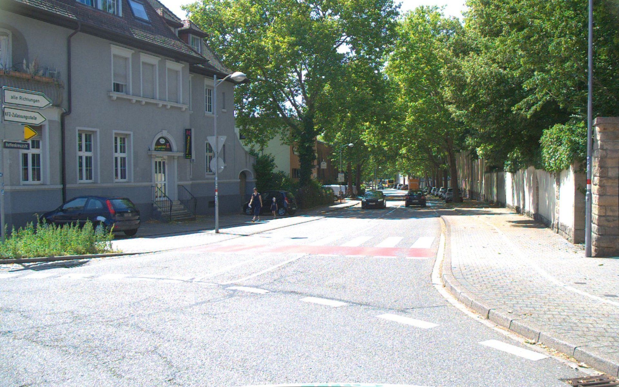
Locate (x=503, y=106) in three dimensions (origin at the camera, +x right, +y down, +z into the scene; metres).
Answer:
(7.19, -3.06, 19.86)

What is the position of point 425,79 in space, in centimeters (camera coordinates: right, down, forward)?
(921, -879, 4314)

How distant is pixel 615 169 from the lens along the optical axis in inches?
431

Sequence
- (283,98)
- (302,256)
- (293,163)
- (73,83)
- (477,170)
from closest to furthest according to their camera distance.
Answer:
1. (302,256)
2. (73,83)
3. (283,98)
4. (293,163)
5. (477,170)

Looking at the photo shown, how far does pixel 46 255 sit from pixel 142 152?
1408 centimetres

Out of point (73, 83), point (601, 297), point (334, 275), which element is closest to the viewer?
point (601, 297)

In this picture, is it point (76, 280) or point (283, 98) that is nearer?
point (76, 280)

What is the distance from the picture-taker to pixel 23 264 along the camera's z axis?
11700 millimetres

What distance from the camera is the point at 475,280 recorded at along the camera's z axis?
8.04 metres

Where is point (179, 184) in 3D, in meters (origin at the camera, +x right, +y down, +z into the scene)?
(-7.27, -0.31, 27.99)

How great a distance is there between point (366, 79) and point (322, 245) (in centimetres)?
2511

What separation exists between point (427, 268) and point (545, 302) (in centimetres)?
354

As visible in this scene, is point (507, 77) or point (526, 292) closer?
point (526, 292)

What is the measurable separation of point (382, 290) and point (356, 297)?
70 centimetres

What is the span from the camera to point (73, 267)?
11.8 metres

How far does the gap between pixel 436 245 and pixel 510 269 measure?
476cm

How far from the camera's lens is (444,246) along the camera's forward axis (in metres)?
14.0

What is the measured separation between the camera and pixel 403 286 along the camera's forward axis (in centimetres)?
825

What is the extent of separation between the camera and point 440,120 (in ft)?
140

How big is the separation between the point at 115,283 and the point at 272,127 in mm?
35328

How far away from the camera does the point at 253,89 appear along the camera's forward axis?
41.7 meters

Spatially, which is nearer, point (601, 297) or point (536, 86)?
point (601, 297)

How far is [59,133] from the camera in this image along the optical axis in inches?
816
